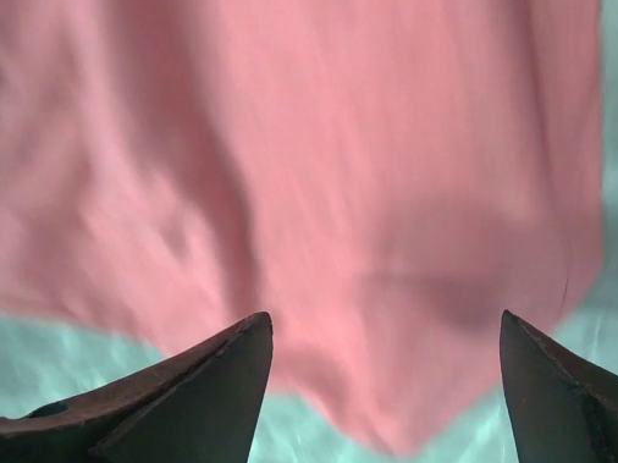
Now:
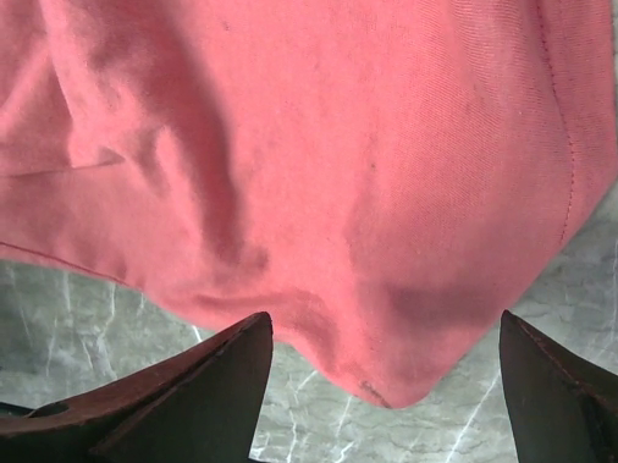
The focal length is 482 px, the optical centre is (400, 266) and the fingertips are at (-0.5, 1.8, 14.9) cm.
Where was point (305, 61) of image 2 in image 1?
[328, 149]
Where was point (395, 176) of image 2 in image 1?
[406, 250]
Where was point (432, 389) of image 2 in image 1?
[431, 435]
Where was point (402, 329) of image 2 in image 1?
[408, 378]
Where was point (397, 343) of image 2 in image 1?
[402, 392]
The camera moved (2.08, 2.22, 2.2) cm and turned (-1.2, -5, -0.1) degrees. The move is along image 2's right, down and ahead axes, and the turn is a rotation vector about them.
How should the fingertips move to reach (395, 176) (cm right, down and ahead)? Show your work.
Match in image 1: (406, 250)
Lens distortion: small
With the camera's turn undone = (406, 250) rotated by (1.2, 5, 0.1) degrees = (448, 240)
Disparity in y = 240 - 176 = 64 px
Pixels from centre = 240 - 266 = -26 px
Depth = (focal length × move down - pixels from centre × move ahead) / disparity = (482 × 2.22 - (-26) × 2.2) / 64 = (1070.04 - (-57.2)) / 64 = 1127.24 / 64 = 17.6 cm
Right of the camera = (x - centre x) × depth / focal length = (395 - 400) × 17.6 / 482 = -0.2 cm
Down from the camera = (y - centre y) × depth / focal length = (176 - 266) × 17.6 / 482 = -3.3 cm
Offset = (right, down, depth) - fingertips = (-0.2, -3.3, 17.6) - (-0.5, 1.8, 14.9) = (0.3, -5.1, 2.7) cm
Would closing now pinch that exact spot? no
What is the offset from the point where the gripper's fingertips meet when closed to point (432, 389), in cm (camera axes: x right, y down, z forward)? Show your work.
Match in image 1: (431, 435)
Lens distortion: small
With the camera's turn undone = (431, 435) rotated by (1.2, 5, 0.1) degrees = (473, 425)
Disparity in x = 473 - 432 = 41 px
Pixels from centre = 473 - 400 = 73 px
Depth = (focal length × move right - pixels from centre × move ahead) / disparity = (482 × 2.08 - 73 × 2.2) / 41 = (1002.56 - 160.6) / 41 = 841.96 / 41 = 20.5 cm
Right of the camera = (x - centre x) × depth / focal length = (432 - 400) × 20.5 / 482 = 1.4 cm
Down from the camera = (y - centre y) × depth / focal length = (389 - 266) × 20.5 / 482 = 5.2 cm
Offset = (right, down, depth) - fingertips = (1.4, 5.2, 20.5) - (-0.5, 1.8, 14.9) = (1.9, 3.4, 5.6) cm
Would closing now pinch that exact spot? no
